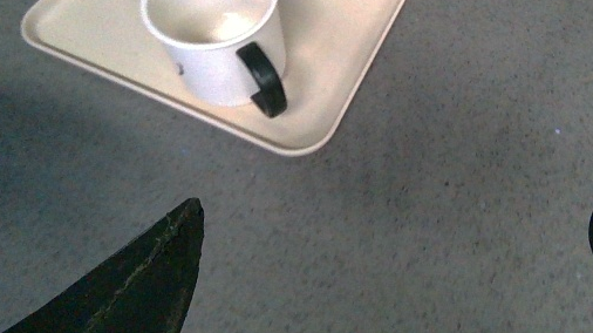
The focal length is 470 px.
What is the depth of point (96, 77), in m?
0.390
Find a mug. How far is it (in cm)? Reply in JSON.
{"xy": [209, 4], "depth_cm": 37.2}
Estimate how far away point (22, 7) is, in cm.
43.4
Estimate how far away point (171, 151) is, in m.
0.353
